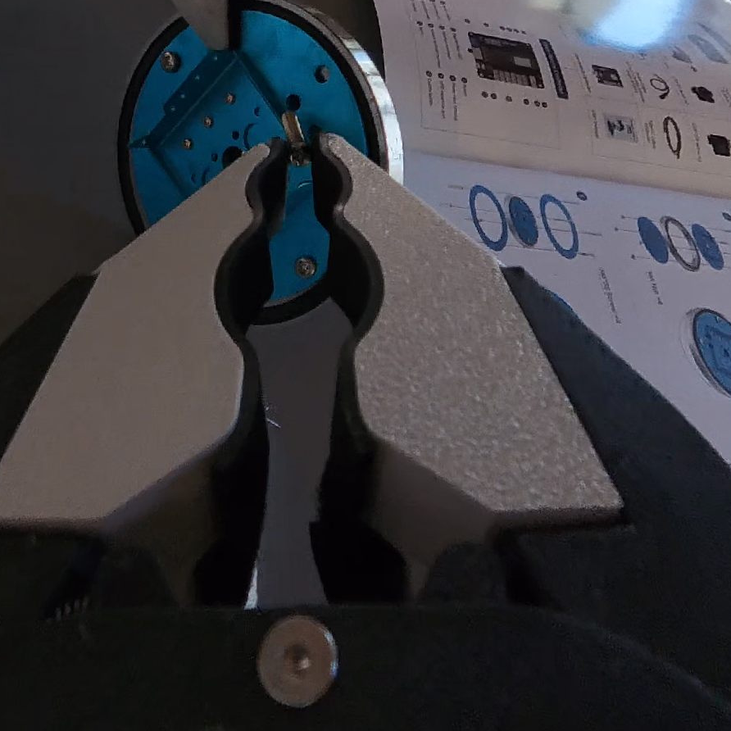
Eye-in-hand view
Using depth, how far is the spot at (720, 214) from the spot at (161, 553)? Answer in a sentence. Taking depth into account, the spot at (720, 214) and the spot at (161, 553) are 12.7 inches apart.
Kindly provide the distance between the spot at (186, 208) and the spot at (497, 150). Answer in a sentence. The straight-line distance between the spot at (186, 208) and the spot at (497, 150) is 8.3 inches.
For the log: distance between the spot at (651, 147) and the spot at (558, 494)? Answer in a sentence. Going straight from the spot at (651, 147) to the spot at (558, 494) covers 11.5 inches.
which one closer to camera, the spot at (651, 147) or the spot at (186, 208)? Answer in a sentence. Out of the spot at (651, 147) and the spot at (186, 208), closest to the camera is the spot at (186, 208).
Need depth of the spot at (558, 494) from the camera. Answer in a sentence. The spot at (558, 494) is at a depth of 2.9 inches.
